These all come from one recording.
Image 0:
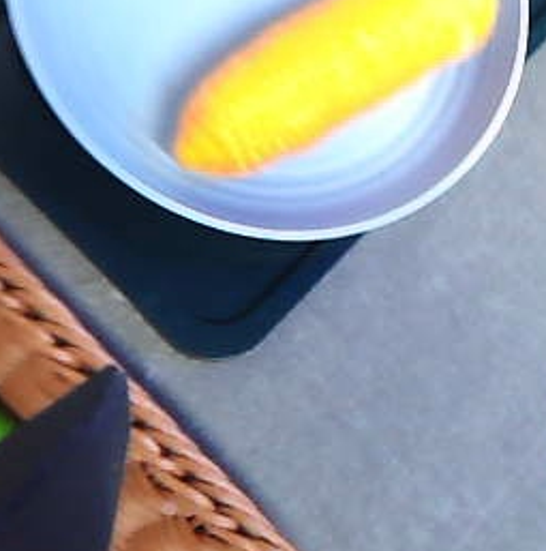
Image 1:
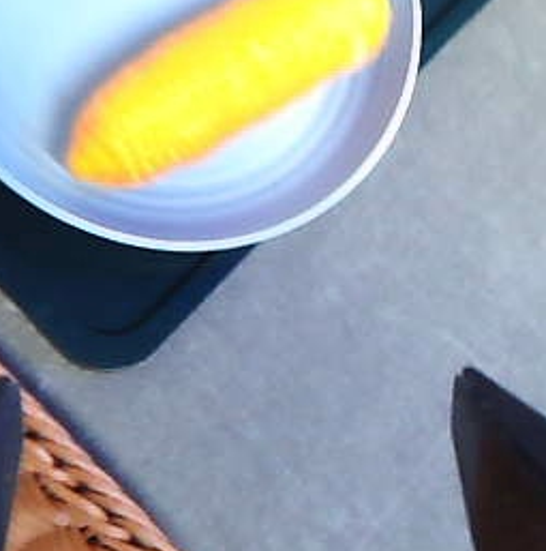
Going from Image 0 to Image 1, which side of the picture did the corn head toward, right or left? left
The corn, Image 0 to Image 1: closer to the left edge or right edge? left edge
